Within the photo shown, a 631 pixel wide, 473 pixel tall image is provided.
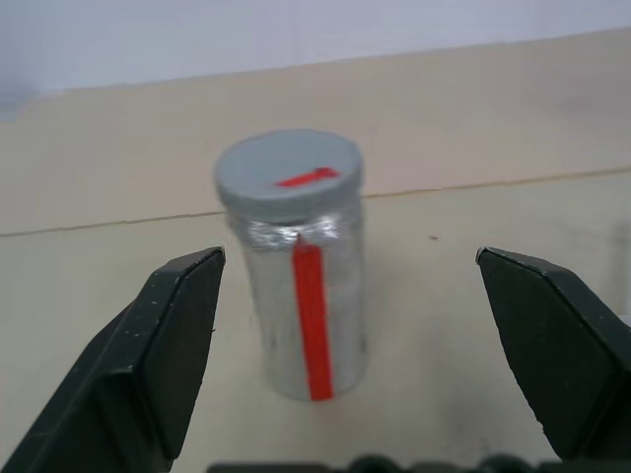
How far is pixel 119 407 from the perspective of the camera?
5.9 centimetres

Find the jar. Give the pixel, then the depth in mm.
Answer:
(307, 315), 142 mm

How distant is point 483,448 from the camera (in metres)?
0.134

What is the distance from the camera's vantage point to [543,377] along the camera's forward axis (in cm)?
7.5

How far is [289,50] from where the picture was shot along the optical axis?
2.032 feet

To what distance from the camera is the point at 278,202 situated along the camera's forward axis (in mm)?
117

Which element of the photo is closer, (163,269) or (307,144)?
(163,269)

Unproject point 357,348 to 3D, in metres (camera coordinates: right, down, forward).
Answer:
(0.018, 0.048, 0.168)

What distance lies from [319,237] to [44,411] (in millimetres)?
84

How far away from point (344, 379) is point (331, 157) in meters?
0.095

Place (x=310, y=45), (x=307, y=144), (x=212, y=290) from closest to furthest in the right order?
(x=212, y=290), (x=307, y=144), (x=310, y=45)

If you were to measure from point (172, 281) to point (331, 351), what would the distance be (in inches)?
3.84

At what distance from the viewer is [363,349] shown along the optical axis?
0.176 meters

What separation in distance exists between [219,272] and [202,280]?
0.049 ft

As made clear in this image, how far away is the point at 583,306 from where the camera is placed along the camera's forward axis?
68mm

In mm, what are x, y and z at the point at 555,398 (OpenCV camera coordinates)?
(45, 30, 72)

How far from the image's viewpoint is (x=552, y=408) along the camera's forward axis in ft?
0.238

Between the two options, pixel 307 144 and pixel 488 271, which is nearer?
pixel 488 271
